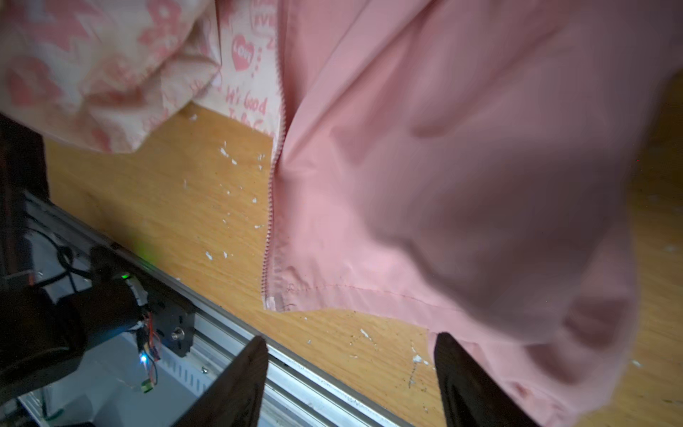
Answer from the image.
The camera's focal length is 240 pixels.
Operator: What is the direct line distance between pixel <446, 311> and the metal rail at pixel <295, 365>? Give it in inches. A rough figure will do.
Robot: 7 inches
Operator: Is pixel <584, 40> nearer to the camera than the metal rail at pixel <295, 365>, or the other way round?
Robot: pixel <584, 40>
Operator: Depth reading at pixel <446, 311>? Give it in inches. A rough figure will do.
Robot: 6 inches
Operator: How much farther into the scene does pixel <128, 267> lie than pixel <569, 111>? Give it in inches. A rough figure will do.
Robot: 8 inches
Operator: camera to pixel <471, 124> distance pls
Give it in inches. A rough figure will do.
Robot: 5 inches
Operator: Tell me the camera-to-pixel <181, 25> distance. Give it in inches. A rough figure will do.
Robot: 7 inches
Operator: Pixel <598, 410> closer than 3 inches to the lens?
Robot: no
